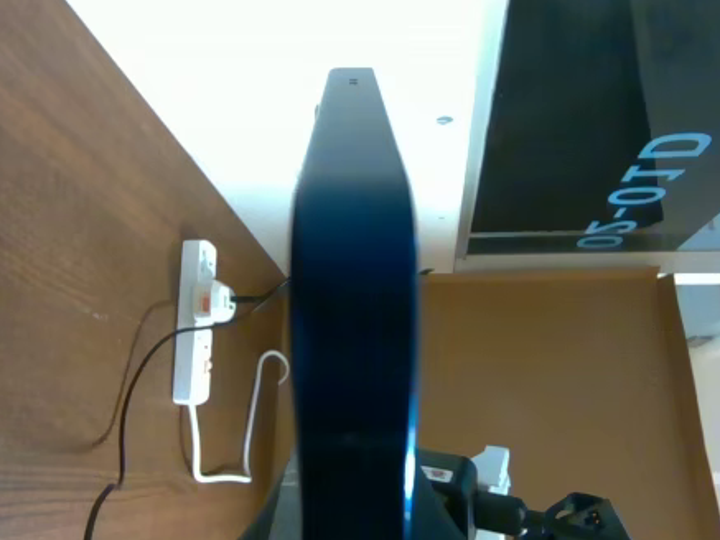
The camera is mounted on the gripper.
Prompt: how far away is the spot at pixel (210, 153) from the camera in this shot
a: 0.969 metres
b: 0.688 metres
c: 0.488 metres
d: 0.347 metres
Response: b

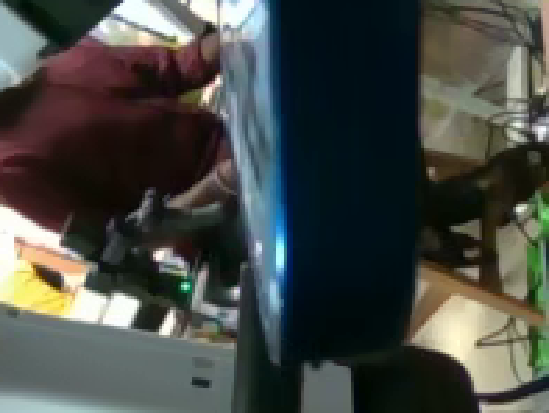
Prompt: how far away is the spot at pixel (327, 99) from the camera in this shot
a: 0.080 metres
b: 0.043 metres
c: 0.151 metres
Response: b

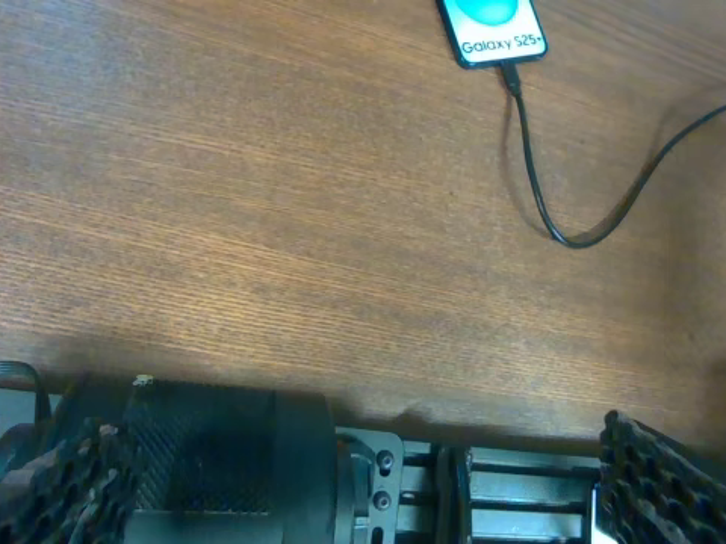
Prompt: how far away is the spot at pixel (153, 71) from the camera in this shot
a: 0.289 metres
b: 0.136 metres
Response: a

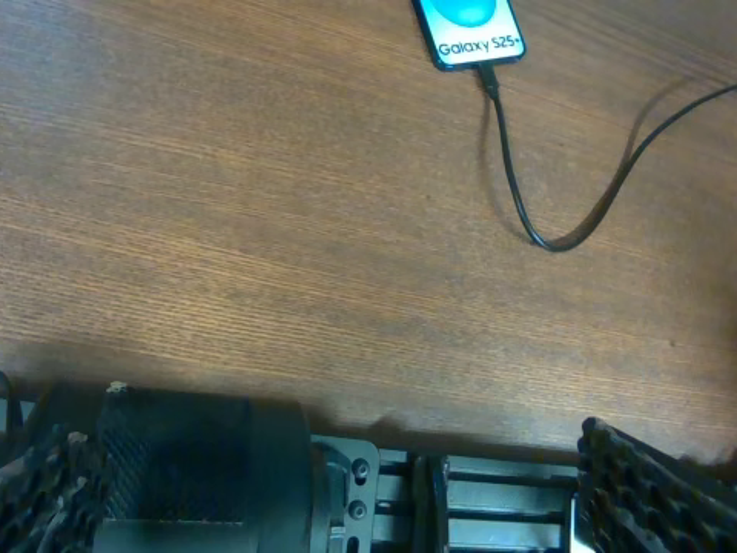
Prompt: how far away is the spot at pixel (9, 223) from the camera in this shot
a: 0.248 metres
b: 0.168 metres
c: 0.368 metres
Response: a

